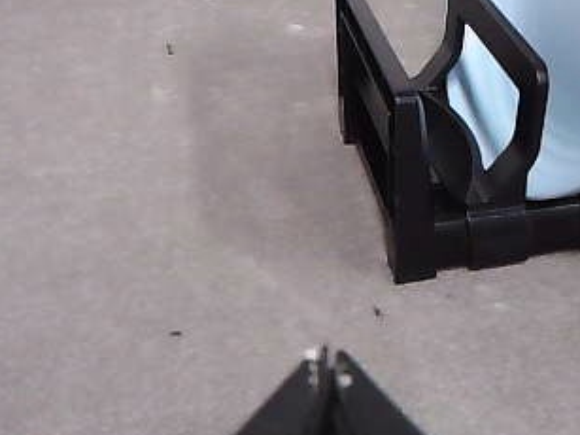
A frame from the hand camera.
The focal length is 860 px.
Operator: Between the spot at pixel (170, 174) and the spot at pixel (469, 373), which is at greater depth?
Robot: spot at pixel (170, 174)
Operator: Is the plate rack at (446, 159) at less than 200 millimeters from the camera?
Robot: No.
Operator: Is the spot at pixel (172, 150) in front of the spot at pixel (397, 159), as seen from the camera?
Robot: No.
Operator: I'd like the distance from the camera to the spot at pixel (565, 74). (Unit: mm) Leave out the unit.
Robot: 350
